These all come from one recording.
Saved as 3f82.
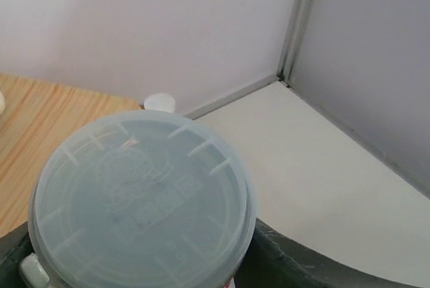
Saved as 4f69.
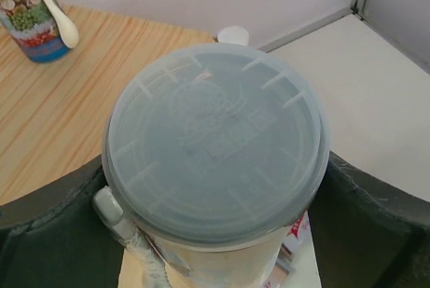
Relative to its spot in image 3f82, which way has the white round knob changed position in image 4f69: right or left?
right
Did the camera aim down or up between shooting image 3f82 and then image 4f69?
down
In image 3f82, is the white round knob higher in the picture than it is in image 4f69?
no
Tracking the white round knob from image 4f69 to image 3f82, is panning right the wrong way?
yes
